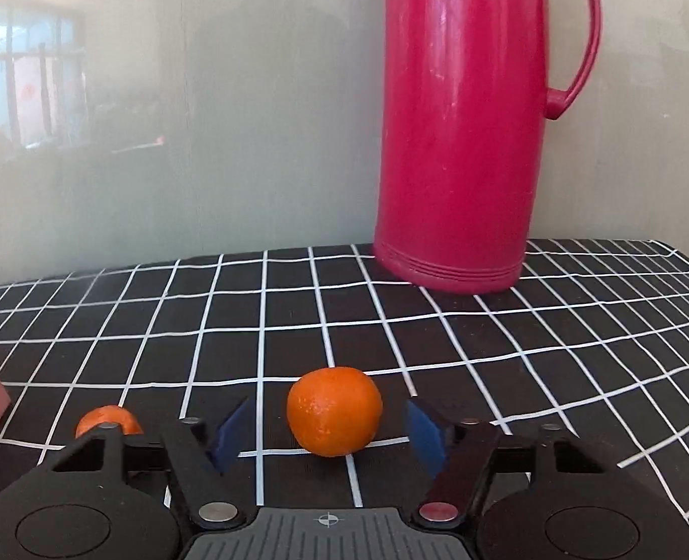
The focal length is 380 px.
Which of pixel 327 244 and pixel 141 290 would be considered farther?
pixel 327 244

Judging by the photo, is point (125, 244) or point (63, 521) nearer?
point (63, 521)

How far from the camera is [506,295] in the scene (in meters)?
0.274

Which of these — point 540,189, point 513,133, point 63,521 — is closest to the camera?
point 63,521

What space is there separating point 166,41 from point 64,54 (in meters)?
0.110

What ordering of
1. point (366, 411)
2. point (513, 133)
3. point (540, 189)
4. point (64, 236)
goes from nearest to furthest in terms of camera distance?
point (366, 411) < point (513, 133) < point (64, 236) < point (540, 189)

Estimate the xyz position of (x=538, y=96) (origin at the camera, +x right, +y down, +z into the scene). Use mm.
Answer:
(139, -134, 221)

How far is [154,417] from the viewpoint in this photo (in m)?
0.160

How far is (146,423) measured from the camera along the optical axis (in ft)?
0.512

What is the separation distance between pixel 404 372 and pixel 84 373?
0.622ft

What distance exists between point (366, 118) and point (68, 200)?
0.992ft

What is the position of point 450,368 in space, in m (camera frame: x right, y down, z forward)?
(0.060, 0.048, 0.200)

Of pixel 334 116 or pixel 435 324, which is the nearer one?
pixel 435 324

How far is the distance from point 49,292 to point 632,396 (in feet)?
1.500

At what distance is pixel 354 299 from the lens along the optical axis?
0.261 metres

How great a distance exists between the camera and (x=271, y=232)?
0.356 meters

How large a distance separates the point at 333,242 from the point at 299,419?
0.251m

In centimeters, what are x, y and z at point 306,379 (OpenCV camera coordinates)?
(-1.5, 4.0, 14.7)

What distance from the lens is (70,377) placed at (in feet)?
0.580

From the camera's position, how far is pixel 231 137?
12.22 inches

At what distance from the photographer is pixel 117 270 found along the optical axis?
0.294m

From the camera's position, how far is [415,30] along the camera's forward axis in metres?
0.214

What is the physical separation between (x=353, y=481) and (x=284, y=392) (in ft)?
0.200
